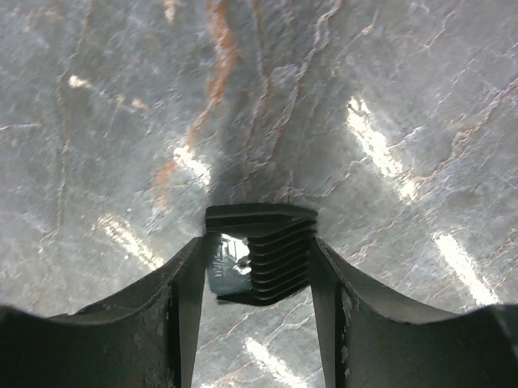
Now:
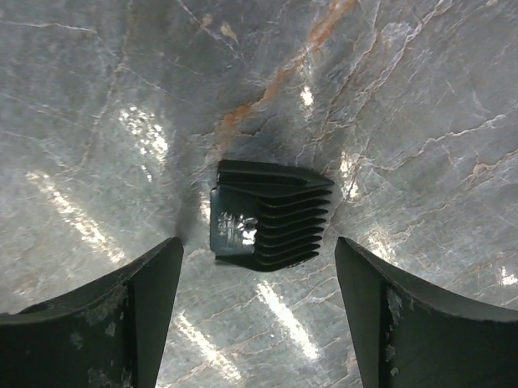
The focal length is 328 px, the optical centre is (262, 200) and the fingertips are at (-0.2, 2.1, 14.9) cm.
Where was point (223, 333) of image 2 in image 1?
[214, 363]
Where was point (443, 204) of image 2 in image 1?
[390, 221]
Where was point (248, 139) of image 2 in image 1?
[183, 188]
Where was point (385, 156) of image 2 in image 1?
[313, 184]
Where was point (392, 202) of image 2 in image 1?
[336, 226]
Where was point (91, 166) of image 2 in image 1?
[65, 229]
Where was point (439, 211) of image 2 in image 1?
[388, 228]
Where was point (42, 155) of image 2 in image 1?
[27, 226]
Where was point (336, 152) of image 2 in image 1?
[265, 188]
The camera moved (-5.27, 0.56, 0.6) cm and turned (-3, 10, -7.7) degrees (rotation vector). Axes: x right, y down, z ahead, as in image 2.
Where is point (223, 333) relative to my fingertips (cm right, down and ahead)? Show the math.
In image 1: (214, 363)
Lens distortion: small
Without the rotation = (214, 363) rotated by (3, -10, 7.7) degrees = (134, 337)
Parallax in x = 134 - 223 = -89 px
Pixels from centre = 134 - 262 = -128 px
Depth = (focal length · move right - pixels from centre · move ahead) / parallax = (328 · (-5.27) - (-128) · 0.6) / (-89) = (-1728.56 - (-76.8)) / (-89) = -1651.76 / (-89) = 18.6 cm
Right of the camera = (x - centre x) · depth / focal length = (223 - 262) · 18.6 / 328 = -2.2 cm
Down from the camera = (y - centre y) · depth / focal length = (333 - 200) · 18.6 / 328 = 7.5 cm
Offset = (right, down, depth) - fingertips = (-2.2, 7.5, 18.6) - (-0.2, 2.1, 14.9) = (-2.0, 5.4, 3.7) cm
Between the fingers? no
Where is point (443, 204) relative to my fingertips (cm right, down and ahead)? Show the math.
In image 1: (390, 221)
Lens distortion: small
Without the rotation = (390, 221) rotated by (3, -10, 7.7) degrees = (325, 216)
Parallax in x = 325 - 443 = -118 px
Pixels from centre = 325 - 262 = 63 px
Depth = (focal length · move right - pixels from centre · move ahead) / parallax = (328 · (-5.27) - 63 · 0.6) / (-118) = (-1728.56 - 37.8) / (-118) = -1766.36 / (-118) = 15.0 cm
Right of the camera = (x - centre x) · depth / focal length = (443 - 262) · 15.0 / 328 = 8.3 cm
Down from the camera = (y - centre y) · depth / focal length = (204 - 200) · 15.0 / 328 = 0.2 cm
Offset = (right, down, depth) - fingertips = (8.3, 0.2, 15.0) - (-0.2, 2.1, 14.9) = (8.5, -1.9, 0.1) cm
Between the fingers? no
